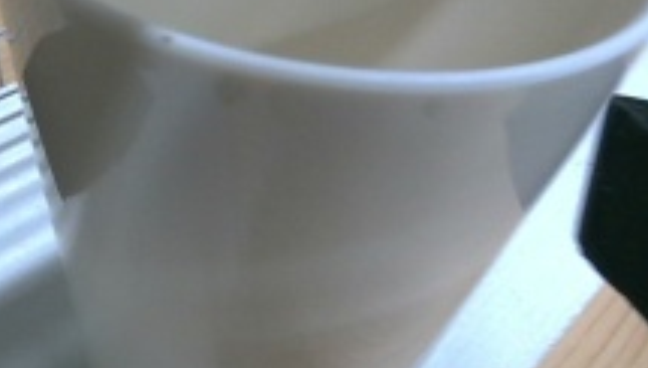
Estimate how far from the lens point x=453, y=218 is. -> 63 mm or so.
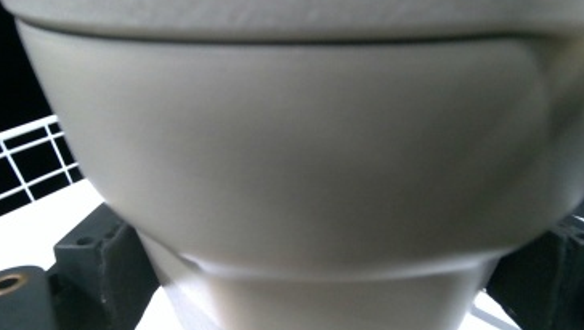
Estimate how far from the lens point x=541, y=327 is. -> 73 mm or so.
